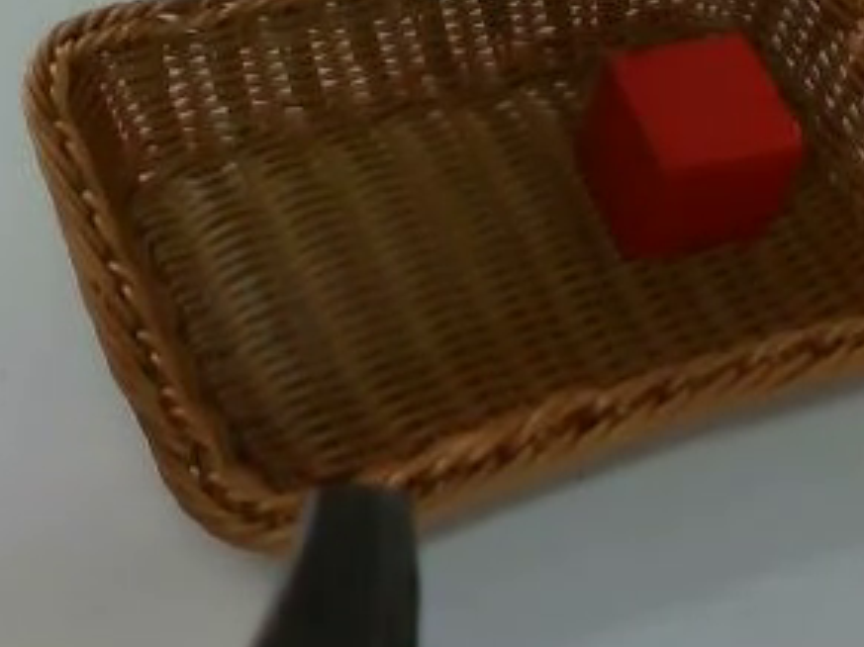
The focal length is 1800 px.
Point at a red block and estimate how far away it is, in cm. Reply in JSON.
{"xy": [690, 135], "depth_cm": 56.7}
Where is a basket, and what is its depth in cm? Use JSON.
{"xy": [351, 274], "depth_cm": 58.9}
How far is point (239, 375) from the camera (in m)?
0.56
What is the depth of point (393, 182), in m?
0.61
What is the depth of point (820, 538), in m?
0.56
